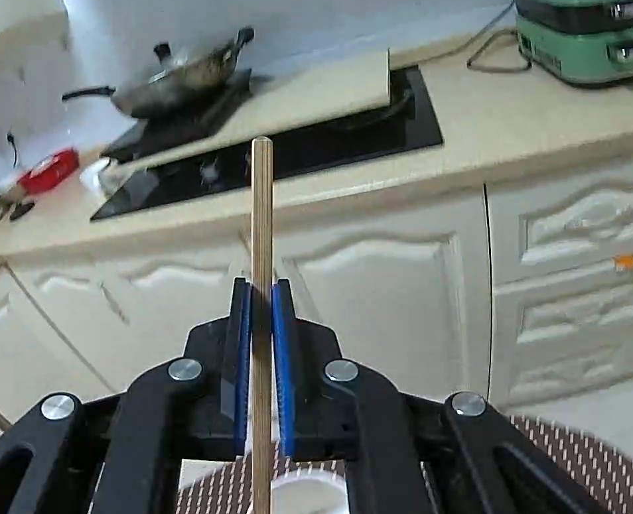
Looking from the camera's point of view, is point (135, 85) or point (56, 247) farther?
point (56, 247)

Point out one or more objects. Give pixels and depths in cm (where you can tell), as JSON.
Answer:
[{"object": "brown woven mat", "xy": [585, 474]}, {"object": "green cooker", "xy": [585, 30], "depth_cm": 48.6}]

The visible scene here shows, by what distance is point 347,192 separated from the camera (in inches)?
23.02

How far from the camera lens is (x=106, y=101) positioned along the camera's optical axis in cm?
117.1

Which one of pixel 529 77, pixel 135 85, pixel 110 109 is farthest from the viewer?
pixel 110 109

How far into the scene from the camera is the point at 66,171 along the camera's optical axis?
1265 mm

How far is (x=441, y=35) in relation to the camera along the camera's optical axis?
2.966 feet

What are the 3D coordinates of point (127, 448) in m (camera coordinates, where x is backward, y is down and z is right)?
(-0.058, 0.034, -0.030)

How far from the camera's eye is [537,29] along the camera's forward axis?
607 mm

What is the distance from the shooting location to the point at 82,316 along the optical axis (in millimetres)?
990

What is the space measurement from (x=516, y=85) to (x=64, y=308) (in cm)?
122.9

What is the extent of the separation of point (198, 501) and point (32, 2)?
129.8 cm

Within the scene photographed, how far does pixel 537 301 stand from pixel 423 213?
308 mm

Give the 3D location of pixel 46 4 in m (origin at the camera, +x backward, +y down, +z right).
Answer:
(-0.864, -0.746, -0.811)

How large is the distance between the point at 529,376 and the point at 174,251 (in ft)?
2.731

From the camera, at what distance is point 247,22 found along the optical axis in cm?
95.5

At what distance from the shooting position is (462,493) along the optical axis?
60 mm

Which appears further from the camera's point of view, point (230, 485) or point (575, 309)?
point (575, 309)
